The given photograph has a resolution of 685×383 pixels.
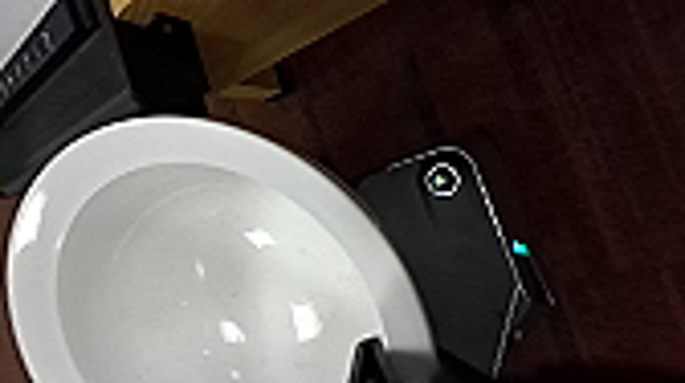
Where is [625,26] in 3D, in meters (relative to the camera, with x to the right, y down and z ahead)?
(0.536, -0.312, 0.693)

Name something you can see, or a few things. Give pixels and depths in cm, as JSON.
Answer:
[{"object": "white bowl", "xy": [193, 275], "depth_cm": 17.3}]

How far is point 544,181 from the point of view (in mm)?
800

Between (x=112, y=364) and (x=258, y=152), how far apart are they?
127 millimetres

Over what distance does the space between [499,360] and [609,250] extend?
14.69 inches

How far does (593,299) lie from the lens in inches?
31.00

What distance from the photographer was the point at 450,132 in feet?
2.89

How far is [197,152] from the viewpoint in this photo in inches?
5.33

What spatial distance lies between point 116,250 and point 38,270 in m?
0.04

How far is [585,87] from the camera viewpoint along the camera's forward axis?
2.427ft

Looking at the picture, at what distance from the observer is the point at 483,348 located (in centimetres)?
59.8

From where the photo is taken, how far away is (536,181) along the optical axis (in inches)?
31.78

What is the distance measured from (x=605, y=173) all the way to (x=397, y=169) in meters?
0.44

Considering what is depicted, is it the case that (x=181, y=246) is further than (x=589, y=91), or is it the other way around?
(x=589, y=91)

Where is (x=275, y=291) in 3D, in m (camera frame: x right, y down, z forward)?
(-0.030, 0.046, 0.167)

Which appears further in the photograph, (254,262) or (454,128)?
(454,128)

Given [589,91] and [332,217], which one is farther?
[589,91]

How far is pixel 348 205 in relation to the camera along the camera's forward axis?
0.13 m
